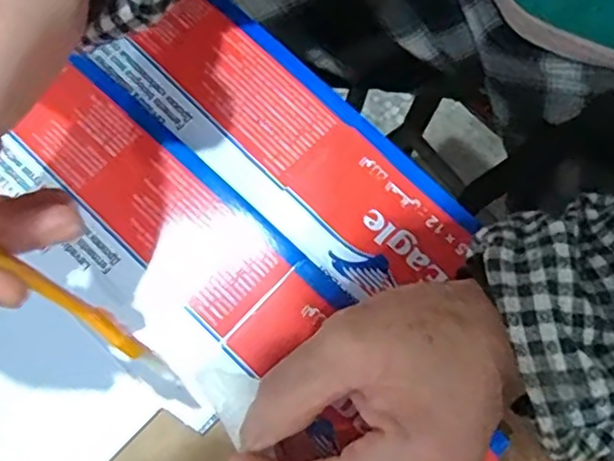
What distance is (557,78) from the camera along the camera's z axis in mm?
390

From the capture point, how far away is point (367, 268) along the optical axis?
0.971 feet

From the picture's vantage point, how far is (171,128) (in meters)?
0.311

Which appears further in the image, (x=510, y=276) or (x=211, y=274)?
(x=211, y=274)

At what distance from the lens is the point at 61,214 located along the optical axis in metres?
0.194

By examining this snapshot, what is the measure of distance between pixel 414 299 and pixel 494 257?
0.106 feet

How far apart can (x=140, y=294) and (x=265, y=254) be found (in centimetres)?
5.8

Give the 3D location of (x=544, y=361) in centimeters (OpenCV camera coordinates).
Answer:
(7.6, 4.2, 21.9)

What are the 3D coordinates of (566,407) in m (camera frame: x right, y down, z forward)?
(0.083, 0.057, 0.218)

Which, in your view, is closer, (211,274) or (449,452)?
(449,452)

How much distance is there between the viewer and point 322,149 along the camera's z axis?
0.311 metres

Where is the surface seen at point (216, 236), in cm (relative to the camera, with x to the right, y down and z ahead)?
(-4.1, 0.3, 29.2)

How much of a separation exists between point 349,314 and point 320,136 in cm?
11.0

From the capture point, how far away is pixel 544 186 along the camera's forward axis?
0.411 metres

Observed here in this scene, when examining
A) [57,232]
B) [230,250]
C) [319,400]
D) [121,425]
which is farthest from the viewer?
[230,250]

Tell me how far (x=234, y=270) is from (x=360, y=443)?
0.337ft

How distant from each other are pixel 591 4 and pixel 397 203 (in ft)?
0.535

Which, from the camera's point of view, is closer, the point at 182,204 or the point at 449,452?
the point at 449,452

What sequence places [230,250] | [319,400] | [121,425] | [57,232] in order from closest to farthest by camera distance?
1. [57,232]
2. [319,400]
3. [121,425]
4. [230,250]

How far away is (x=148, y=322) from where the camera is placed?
0.905ft

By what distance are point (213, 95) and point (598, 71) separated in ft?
0.692

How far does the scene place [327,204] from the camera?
305 millimetres

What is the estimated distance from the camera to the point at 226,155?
307 millimetres
